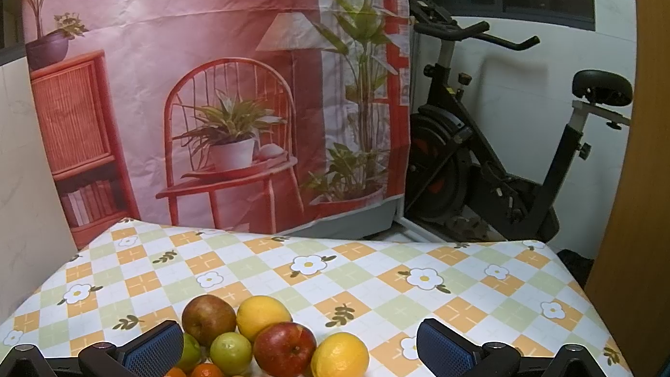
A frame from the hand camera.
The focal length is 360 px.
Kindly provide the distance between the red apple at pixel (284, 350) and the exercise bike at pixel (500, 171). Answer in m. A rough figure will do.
1.03 m
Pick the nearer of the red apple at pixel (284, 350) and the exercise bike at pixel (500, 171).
the red apple
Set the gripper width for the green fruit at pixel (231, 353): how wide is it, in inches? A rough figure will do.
2 in
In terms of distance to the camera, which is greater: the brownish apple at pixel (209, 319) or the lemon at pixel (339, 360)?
the brownish apple
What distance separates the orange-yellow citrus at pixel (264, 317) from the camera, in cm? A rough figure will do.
40 cm
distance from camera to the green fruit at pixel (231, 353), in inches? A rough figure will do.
14 in
